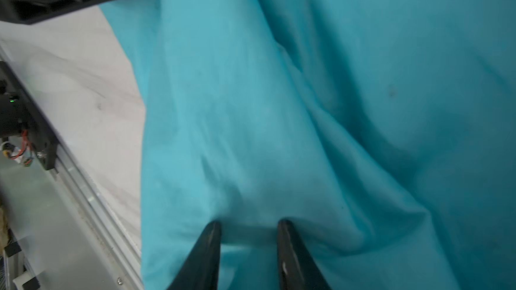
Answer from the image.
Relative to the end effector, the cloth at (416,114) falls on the right.
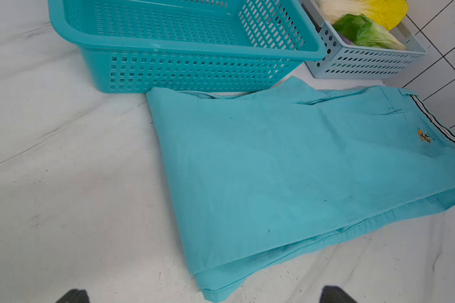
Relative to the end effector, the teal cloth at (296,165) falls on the right.
